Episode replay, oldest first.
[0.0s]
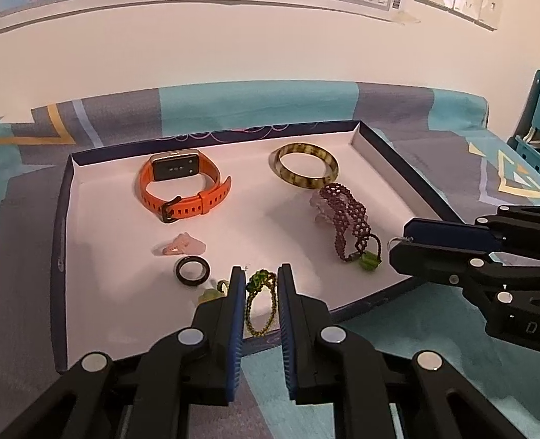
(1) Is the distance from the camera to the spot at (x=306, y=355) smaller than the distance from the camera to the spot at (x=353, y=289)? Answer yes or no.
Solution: yes
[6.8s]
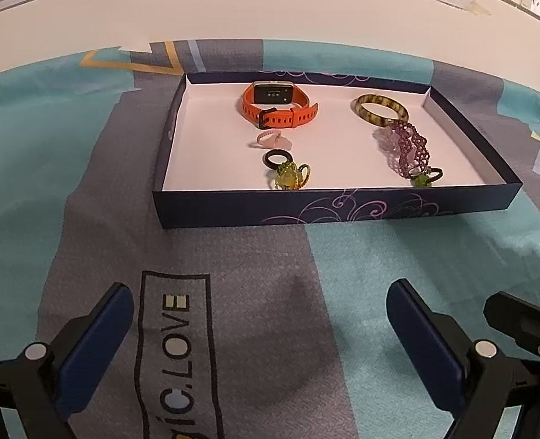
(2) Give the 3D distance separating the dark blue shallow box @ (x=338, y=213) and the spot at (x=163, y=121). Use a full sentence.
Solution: The actual distance between the dark blue shallow box @ (x=338, y=213) and the spot at (x=163, y=121) is close to 18.7 cm.
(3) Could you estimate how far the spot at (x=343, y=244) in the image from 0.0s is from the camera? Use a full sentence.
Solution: The camera depth at the spot at (x=343, y=244) in the image from 0.0s is 22.5 cm.
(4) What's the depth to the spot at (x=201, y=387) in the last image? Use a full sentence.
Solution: The spot at (x=201, y=387) in the last image sits 13.2 cm from the camera.
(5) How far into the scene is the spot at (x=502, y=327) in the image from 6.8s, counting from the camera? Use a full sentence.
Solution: The spot at (x=502, y=327) in the image from 6.8s is at a depth of 11.0 cm.
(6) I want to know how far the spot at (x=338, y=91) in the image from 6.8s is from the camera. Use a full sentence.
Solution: The range from the camera to the spot at (x=338, y=91) in the image from 6.8s is 32.8 cm.
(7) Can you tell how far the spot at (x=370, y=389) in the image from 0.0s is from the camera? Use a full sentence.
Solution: The spot at (x=370, y=389) in the image from 0.0s appears at a camera distance of 6.2 cm.
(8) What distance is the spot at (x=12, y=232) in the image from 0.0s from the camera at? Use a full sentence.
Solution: The spot at (x=12, y=232) in the image from 0.0s appears at a camera distance of 19.1 cm.
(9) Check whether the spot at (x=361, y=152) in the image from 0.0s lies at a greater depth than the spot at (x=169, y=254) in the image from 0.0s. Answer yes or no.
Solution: yes
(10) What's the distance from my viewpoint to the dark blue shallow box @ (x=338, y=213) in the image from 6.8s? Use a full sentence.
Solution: Looking through the camera, the dark blue shallow box @ (x=338, y=213) in the image from 6.8s is about 20.4 cm away.
